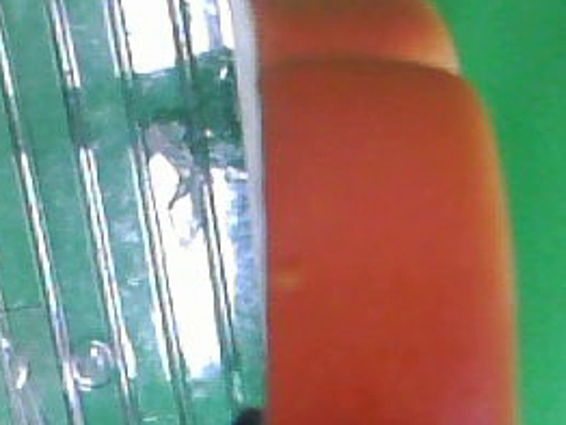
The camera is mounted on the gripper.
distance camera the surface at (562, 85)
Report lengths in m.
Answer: about 0.205 metres
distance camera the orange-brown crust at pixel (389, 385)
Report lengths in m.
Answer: about 0.073 metres
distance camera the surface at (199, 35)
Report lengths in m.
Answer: about 0.203 metres
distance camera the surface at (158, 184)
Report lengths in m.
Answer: about 0.211 metres
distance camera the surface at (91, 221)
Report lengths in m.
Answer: about 0.213 metres
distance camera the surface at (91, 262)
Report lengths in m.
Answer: about 0.216 metres
